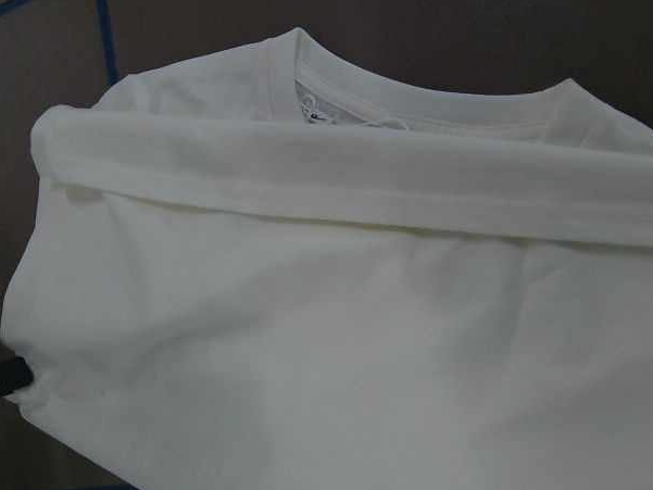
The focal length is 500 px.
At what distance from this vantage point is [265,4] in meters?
0.331

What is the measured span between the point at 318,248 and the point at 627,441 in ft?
0.597

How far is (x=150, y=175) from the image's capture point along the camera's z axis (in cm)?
33.5

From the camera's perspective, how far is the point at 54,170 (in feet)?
1.182

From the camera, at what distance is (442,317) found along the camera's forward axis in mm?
271

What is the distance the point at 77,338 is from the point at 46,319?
0.029 metres

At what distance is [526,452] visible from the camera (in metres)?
0.251

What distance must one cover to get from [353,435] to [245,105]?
0.216 metres

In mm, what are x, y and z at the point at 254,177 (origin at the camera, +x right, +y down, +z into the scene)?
(-44, -42, 310)

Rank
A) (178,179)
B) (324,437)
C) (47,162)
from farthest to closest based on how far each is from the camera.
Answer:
1. (47,162)
2. (178,179)
3. (324,437)

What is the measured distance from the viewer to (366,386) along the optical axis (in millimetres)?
281

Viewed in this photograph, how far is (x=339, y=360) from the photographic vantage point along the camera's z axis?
29.0 cm

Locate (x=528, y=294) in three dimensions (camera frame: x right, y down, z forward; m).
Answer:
(0.105, 0.026, 0.262)

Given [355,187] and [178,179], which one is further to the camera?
[178,179]

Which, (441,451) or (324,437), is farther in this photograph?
(324,437)

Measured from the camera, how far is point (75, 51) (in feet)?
1.262

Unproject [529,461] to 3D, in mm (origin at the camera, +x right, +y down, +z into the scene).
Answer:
(101, 107, 250)

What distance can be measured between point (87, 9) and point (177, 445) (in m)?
0.326

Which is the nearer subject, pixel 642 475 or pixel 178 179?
pixel 642 475

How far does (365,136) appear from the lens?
0.278m

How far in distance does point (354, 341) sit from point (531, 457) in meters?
0.107

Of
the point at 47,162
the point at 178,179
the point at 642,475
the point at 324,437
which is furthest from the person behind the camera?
the point at 47,162

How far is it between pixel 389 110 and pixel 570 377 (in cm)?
17.6
